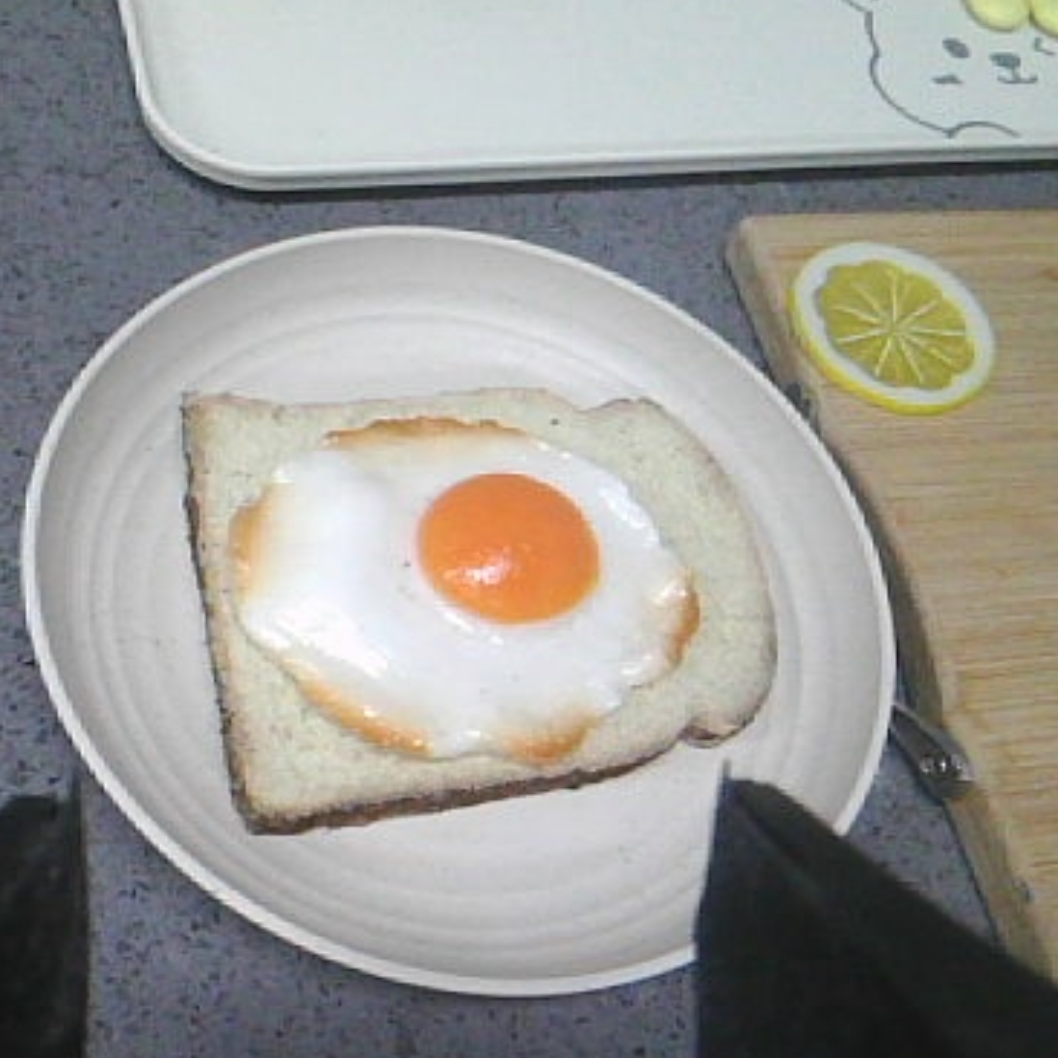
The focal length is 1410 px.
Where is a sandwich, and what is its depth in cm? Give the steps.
Pixel: (475, 599)
Edge pixels: (206, 620), (756, 541)
Size in the image = √((756 - 206)² + (620 - 541)²) = 556 px
Physical size ≈ 13.5 cm
Distance = focal length · physical size / size in the image = 1410 · 13.5 / 556 = 34.2 cm
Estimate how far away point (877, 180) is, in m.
0.46
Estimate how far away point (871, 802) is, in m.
0.34
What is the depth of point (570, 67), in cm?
46.1
